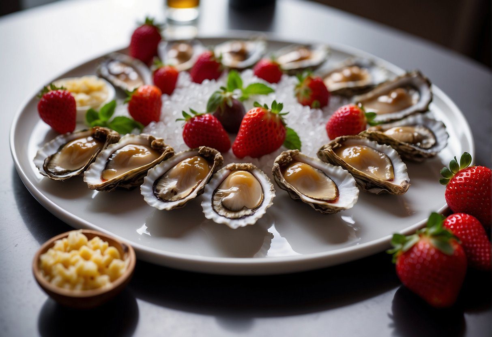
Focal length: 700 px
**Question:** Tell me which of the white oval plate and the small wooden bowl sits nearer to the lens.
**Answer:** The small wooden bowl

**Question:** Estimate how far from the lens the point at x=269, y=276 is.
**Answer:** About 51.8cm

**Question:** Quick one: depth of the yellow garnish in dish seen at x=81, y=263?
**Answer:** About 46.7cm

**Question:** Please determine how far apart the oyster shell seen at x=368, y=164 and the point at x=253, y=201 are.
**Answer:** About 11.3cm

**Question:** Where along the depth axis is the oyster shell seen at x=368, y=164, counting from the camera?
**Answer:** About 60.0cm

**Question:** Need depth of the red strawberry seen at x=431, y=263 from the camera.
**Answer:** About 47.3cm

